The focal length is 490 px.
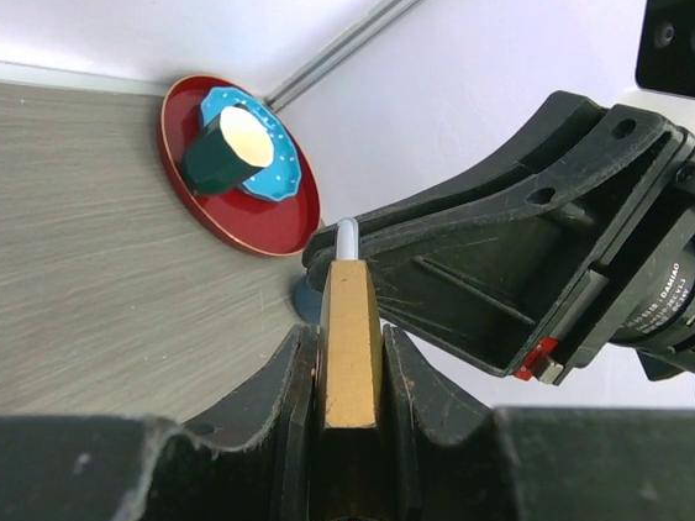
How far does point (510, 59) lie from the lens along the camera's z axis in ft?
2.42

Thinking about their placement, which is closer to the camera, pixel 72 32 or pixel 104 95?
pixel 72 32

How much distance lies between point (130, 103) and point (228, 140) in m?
0.15

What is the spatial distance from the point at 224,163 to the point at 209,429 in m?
0.56

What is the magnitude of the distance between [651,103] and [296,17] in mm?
610

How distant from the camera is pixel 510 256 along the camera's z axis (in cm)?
16.9

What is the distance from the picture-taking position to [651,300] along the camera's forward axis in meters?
0.17

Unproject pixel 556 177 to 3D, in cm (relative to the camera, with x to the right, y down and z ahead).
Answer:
(7.0, -2.8, 16.1)

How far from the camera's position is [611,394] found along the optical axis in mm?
747

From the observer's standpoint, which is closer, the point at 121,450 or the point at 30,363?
the point at 121,450

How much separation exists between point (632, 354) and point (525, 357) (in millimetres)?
670

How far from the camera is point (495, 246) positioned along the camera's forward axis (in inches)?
6.58

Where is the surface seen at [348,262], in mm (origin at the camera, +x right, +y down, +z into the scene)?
(0, 1, 129)

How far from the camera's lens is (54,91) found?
54.3 cm

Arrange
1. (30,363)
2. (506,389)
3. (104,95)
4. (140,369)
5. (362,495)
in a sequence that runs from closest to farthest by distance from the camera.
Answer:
1. (362,495)
2. (30,363)
3. (140,369)
4. (104,95)
5. (506,389)

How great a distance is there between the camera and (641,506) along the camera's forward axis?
30mm

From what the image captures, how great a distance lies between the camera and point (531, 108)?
0.73 metres

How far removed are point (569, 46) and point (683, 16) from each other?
583 millimetres

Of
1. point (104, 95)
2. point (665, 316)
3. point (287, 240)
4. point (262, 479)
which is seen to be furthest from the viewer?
point (287, 240)

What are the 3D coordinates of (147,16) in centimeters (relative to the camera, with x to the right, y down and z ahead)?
(-22.8, -27.8, 56.3)

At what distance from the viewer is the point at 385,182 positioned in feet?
2.88

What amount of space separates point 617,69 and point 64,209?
2.364 feet

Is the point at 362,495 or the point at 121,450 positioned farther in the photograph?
the point at 362,495
